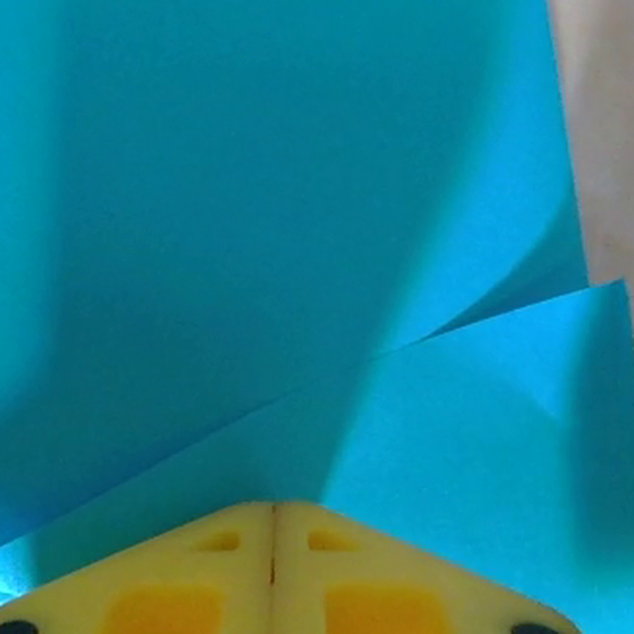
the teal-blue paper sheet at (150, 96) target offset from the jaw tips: Left 1.3 cm / up 5.1 cm / forward 1.4 cm.
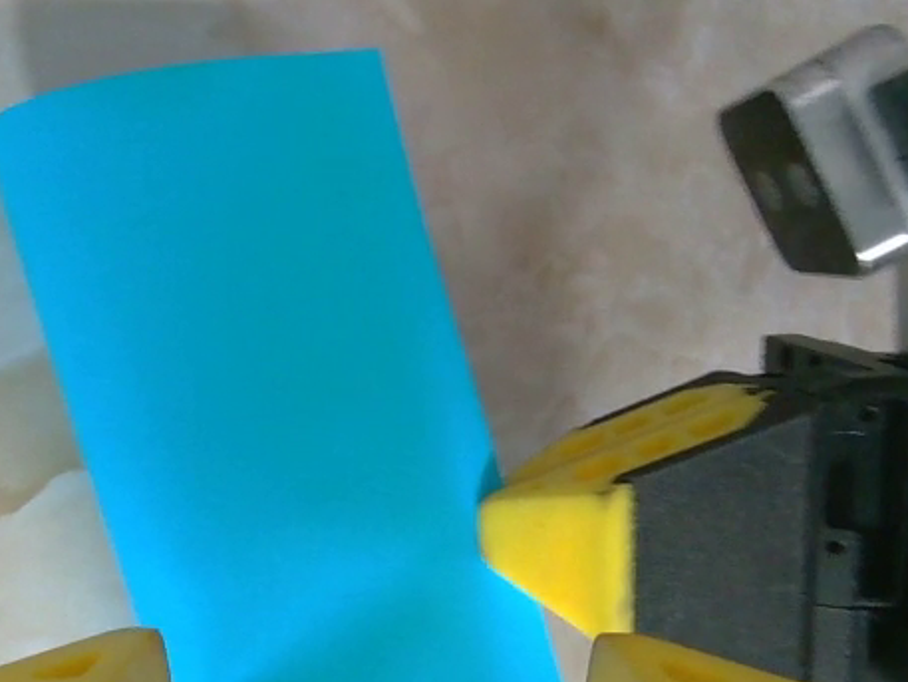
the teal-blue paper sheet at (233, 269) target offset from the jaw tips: Left 2.7 cm / up 2.7 cm / forward 7.0 cm.
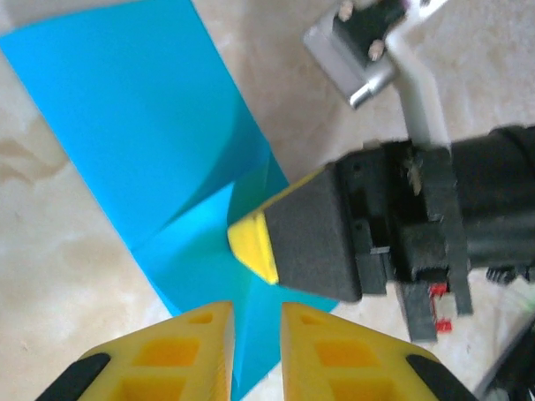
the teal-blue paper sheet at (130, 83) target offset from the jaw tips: Left 6.3 cm / up 4.5 cm / forward 10.6 cm.
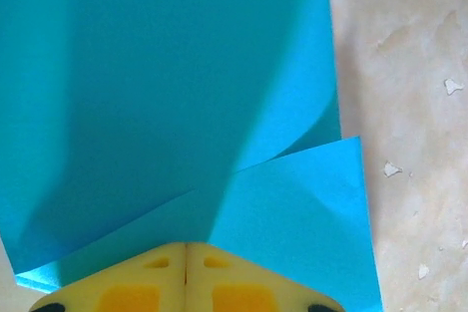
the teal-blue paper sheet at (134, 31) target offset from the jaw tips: Left 1.1 cm / up 5.2 cm / forward 1.4 cm.
